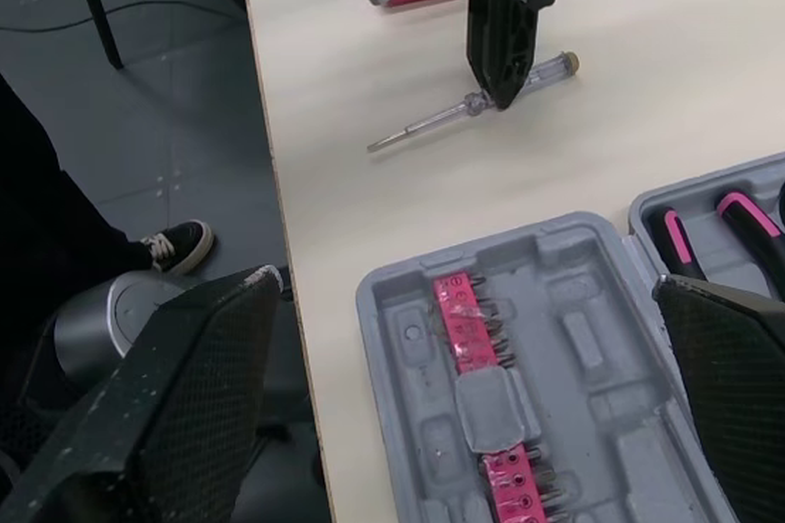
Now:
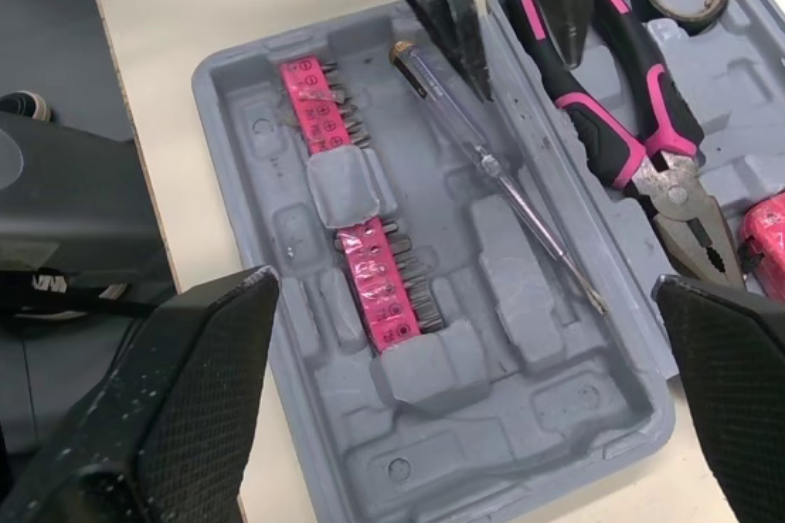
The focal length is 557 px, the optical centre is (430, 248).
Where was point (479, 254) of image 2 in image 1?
[626, 495]
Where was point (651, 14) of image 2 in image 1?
out of view
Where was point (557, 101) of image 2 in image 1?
hidden
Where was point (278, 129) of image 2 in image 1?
[427, 337]
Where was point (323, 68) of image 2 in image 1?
[472, 283]
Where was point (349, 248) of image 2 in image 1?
[494, 479]
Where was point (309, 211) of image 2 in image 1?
[454, 424]
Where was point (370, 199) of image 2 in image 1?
[515, 423]
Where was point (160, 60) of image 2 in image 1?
[328, 263]
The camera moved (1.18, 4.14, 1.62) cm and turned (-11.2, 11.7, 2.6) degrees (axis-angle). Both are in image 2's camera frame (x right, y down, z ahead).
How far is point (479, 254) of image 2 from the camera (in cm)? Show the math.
Same point in image 1: (626, 495)
Lens distortion: small
With the camera's turn undone = (626, 495) rotated by (11.2, -11.7, -2.6) degrees = (505, 359)
Shift in y = 359 − 254 = 105 px
Pixels from centre = 359 − 248 = 111 px
Depth = (focal length × move down − pixels from centre × move ahead) ÷ shift = (557 × 4.14 − 111 × 1.62) ÷ 105 = (2305.98 − 179.82) ÷ 105 = 2126.16 ÷ 105 = 20.2 cm
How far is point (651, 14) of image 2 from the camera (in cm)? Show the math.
Same point in image 1: out of view, so can't triangulate
Depth by eye ≈ 24.6 cm
